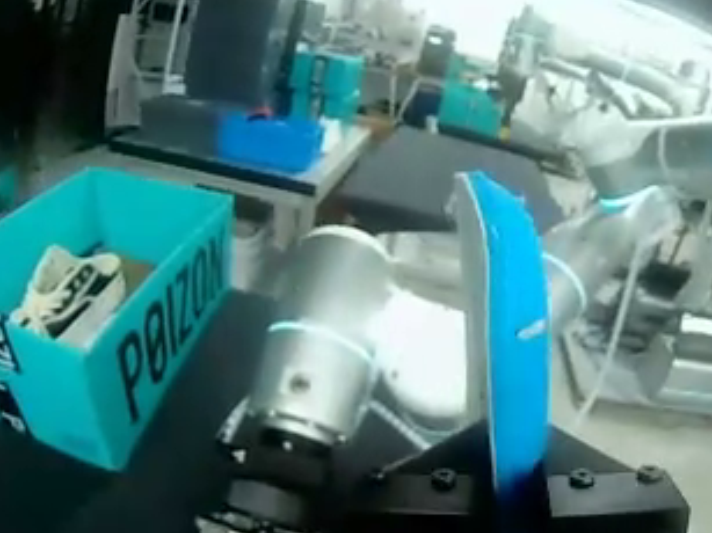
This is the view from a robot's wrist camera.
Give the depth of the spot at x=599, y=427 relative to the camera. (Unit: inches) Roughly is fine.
The depth is 65 in.
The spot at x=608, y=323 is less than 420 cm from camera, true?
Yes.
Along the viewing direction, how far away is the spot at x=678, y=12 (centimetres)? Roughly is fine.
402 cm from the camera.
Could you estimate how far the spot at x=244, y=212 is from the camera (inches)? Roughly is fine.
72 in, roughly.
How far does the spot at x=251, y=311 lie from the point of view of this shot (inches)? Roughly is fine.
30 in.
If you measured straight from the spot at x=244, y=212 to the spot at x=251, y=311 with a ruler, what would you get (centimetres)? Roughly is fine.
Looks like 112 cm.
